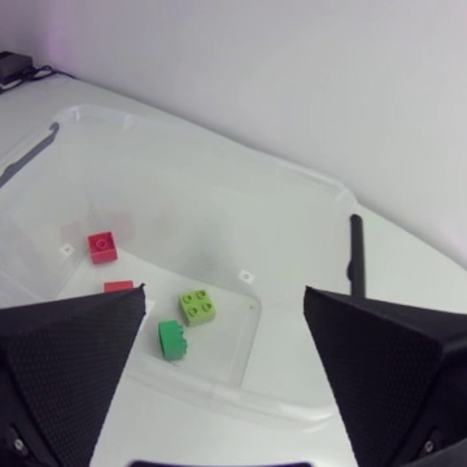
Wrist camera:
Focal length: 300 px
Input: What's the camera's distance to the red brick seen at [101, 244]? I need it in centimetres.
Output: 33.9 centimetres
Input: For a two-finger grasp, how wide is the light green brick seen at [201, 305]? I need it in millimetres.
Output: 34 millimetres
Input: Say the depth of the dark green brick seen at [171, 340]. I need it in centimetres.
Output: 25.9 centimetres
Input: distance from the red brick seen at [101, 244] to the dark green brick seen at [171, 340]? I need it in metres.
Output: 0.154 metres
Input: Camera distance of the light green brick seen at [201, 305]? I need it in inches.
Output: 12.2 inches
